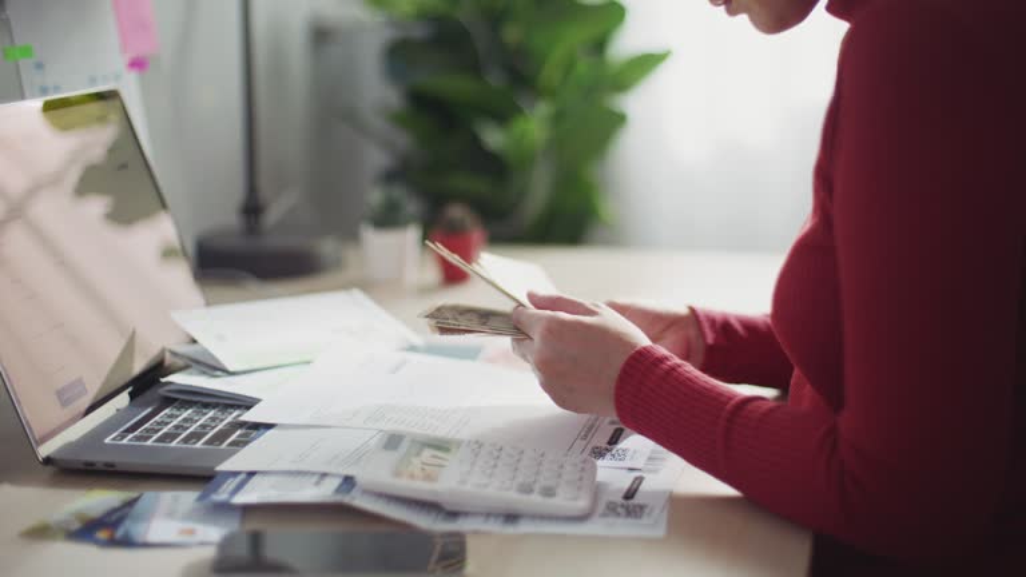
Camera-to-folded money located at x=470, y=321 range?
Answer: 109.0 centimeters
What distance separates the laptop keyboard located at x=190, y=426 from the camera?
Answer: 108.1 centimeters
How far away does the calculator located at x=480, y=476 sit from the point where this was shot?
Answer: 96.8 centimeters
